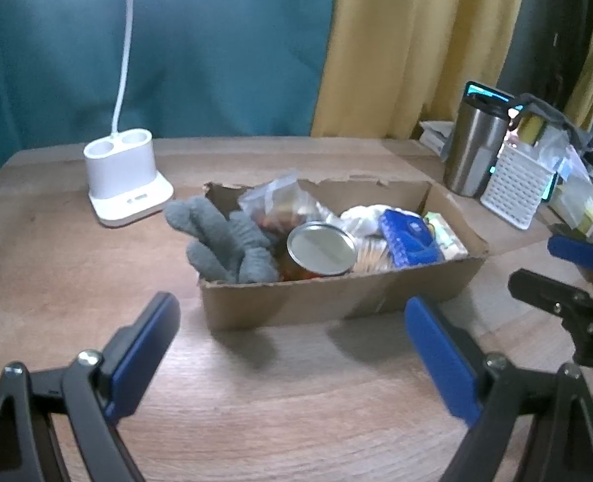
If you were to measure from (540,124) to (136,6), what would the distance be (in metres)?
0.639

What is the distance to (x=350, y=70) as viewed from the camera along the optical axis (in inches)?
17.97

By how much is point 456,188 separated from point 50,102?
2.369 feet

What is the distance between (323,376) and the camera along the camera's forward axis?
0.713 ft

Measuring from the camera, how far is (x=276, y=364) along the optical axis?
0.221 meters

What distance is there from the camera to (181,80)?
0.408 m

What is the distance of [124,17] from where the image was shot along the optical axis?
298 mm

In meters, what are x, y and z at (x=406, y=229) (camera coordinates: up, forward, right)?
(0.009, 0.266, 0.102)

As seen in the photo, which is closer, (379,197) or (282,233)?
(282,233)

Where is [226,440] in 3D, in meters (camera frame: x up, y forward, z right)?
(-0.138, 0.169, -0.046)

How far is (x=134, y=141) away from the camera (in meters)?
0.327

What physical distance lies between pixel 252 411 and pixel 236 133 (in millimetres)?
457

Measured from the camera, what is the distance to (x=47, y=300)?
212mm

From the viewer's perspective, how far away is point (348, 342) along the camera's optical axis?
243 mm

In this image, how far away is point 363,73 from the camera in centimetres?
46.3

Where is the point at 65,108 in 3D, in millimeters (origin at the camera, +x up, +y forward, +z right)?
(221, 368, -405)

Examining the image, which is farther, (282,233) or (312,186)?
(312,186)

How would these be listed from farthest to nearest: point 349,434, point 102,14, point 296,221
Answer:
point 102,14 > point 296,221 > point 349,434

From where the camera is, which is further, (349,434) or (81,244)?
(81,244)

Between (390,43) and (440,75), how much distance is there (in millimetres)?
221

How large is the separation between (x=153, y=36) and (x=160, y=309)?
444mm

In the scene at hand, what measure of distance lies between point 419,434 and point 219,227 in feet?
0.736

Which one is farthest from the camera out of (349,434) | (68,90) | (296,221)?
(68,90)
